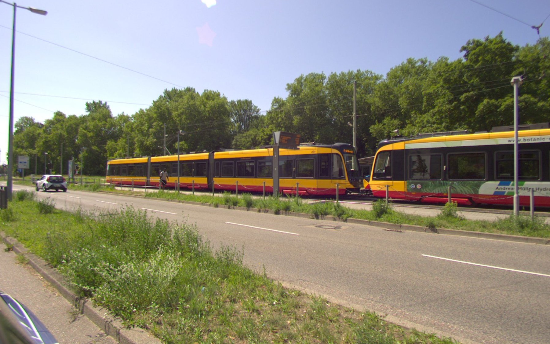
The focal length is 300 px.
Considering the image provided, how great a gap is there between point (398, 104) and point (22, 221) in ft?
178

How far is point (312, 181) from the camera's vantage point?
1925 cm

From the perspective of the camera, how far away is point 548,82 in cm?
3085

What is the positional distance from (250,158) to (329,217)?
1292 centimetres

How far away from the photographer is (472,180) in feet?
45.1

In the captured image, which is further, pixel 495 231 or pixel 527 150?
pixel 527 150

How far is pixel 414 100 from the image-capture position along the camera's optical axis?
51257 mm

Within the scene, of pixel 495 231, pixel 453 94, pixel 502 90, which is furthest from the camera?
pixel 453 94

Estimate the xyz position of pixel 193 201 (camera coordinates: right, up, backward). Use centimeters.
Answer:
(-452, -160, -1679)

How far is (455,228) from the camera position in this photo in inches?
338

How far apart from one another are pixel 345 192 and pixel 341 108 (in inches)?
1793

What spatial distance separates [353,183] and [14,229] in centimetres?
1533

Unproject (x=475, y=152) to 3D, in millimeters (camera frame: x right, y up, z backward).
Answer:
(8943, 841, -13750)

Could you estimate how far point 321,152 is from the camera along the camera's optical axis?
748 inches

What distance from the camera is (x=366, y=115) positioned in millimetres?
60387

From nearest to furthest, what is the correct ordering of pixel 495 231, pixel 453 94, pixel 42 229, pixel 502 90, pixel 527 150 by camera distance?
pixel 42 229, pixel 495 231, pixel 527 150, pixel 502 90, pixel 453 94

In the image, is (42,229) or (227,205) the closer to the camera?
(42,229)

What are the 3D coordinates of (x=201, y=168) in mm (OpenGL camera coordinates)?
(-7513, 351, -30911)

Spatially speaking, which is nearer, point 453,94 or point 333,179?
point 333,179

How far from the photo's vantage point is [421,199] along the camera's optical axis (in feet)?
50.8

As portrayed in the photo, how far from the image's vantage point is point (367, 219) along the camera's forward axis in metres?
10.3

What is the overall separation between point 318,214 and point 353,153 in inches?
368

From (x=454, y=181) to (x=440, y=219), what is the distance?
5.69 m
